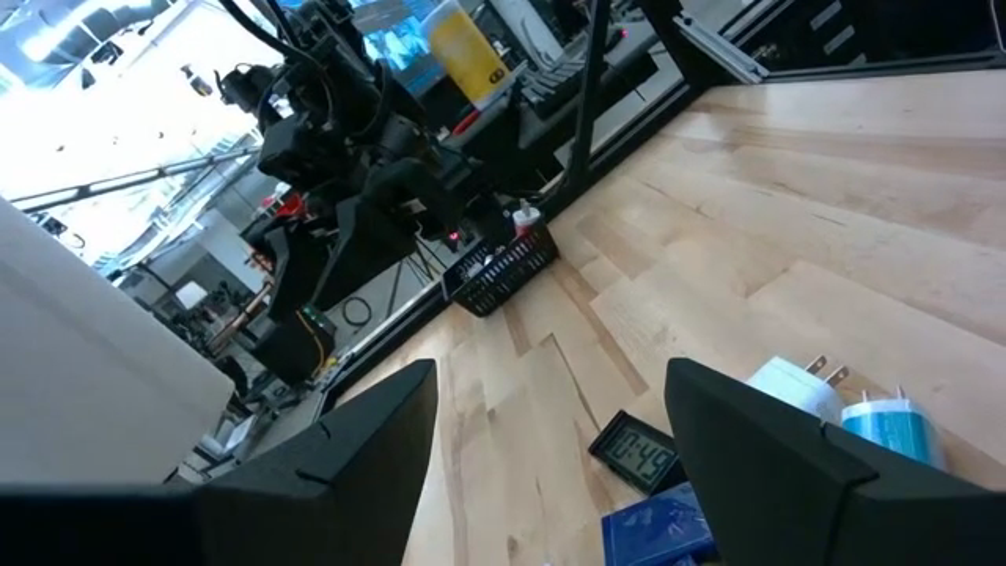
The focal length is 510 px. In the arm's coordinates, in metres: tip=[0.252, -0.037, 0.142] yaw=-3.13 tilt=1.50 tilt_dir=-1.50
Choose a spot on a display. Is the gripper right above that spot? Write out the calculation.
Display: at (637, 453)
Where the gripper would land: below the image
Offset right in the image ≈ -0.043 m
Offset up in the image ≈ 0.130 m
Image right, in the arm's axes = (cos(yaw), sin(yaw)) = (cos(-3.13), sin(-3.13)) = (-1.000, -0.012)
Image up, in the arm's axes = (-sin(yaw), cos(yaw)) = (0.012, -1.000)
Move = offset right × image right + offset up × image up = -0.043 × (-1.000, -0.012) + 0.130 × (0.012, -1.000) = (0.045, -0.129) m
Target = tip + move = (0.252, -0.037) + (0.045, -0.129) = (0.297, -0.166) m
Distance to move = √(0.045² + (-0.129)²) = 0.137 m
Lined up (within 0.02 m)? 0.137 ≥ 0.02, so no
